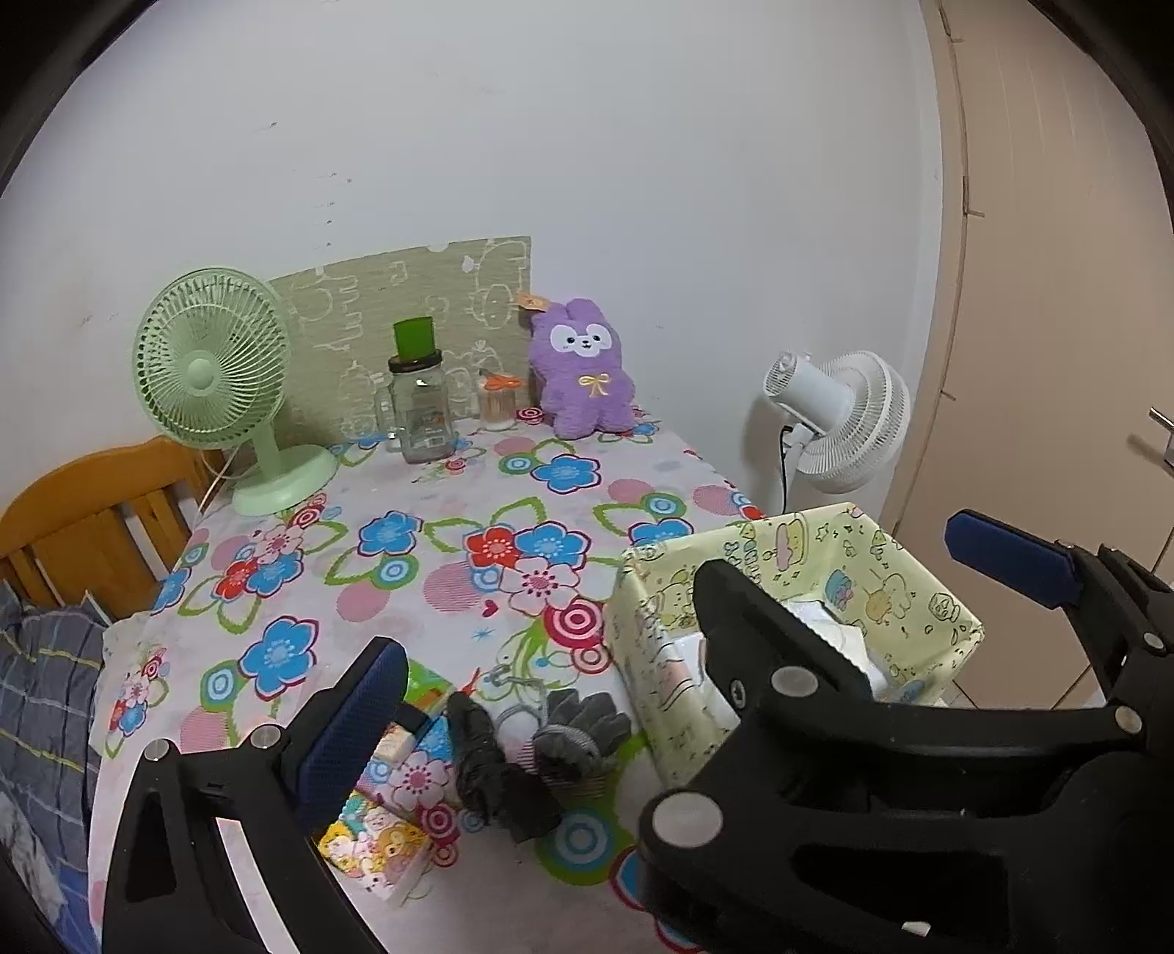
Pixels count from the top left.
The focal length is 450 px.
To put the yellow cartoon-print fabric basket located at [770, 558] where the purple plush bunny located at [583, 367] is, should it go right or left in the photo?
left

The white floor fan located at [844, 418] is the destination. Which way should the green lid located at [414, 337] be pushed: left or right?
right

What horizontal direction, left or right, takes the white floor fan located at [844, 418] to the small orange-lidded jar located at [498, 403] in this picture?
left

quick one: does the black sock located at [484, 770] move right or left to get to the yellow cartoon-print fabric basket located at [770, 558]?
right

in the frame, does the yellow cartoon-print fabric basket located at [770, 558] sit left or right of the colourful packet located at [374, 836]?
right

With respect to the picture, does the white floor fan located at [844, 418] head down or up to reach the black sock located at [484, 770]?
down

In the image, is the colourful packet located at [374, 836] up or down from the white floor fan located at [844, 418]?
down

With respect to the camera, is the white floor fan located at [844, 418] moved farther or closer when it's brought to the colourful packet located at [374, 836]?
closer

